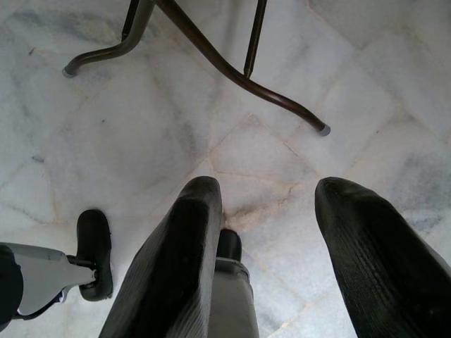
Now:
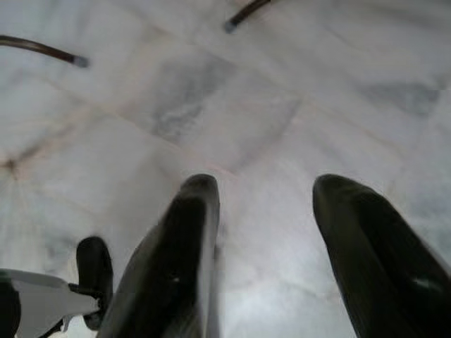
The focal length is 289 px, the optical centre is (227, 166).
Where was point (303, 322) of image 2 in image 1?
out of view
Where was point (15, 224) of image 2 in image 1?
out of view
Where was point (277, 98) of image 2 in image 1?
hidden
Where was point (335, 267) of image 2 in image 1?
on the gripper
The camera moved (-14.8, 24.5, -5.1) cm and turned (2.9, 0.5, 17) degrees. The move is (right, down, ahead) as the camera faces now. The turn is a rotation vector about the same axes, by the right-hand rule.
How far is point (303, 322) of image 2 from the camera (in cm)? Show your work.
In image 1: out of view, so can't triangulate
Depth by eye ≈ 61.9 cm
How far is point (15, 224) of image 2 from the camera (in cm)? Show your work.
In image 1: out of view, so can't triangulate
Depth by eye ≈ 67.0 cm
